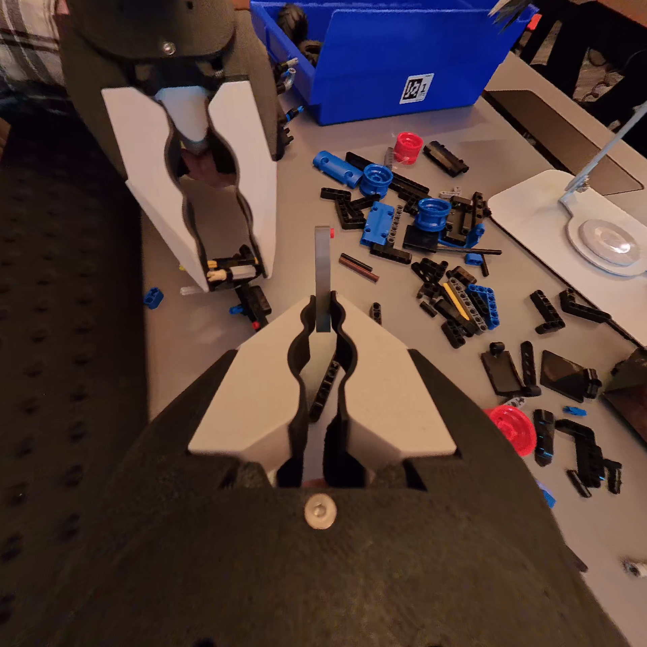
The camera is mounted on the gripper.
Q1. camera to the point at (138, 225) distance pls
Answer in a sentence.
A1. The camera is 0.233 metres from the point at (138, 225).

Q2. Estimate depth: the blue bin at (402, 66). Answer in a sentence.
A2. Its depth is about 0.316 metres.

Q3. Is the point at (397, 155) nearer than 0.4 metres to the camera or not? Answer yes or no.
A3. Yes.

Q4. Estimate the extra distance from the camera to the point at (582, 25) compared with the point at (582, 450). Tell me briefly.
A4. Around 1.136 metres deeper.

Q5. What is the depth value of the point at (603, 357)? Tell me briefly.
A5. 0.232 metres, roughly.

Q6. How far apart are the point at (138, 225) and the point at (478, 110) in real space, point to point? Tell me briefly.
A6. About 0.493 metres.

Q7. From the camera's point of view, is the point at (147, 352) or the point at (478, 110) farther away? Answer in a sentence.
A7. I think the point at (478, 110).

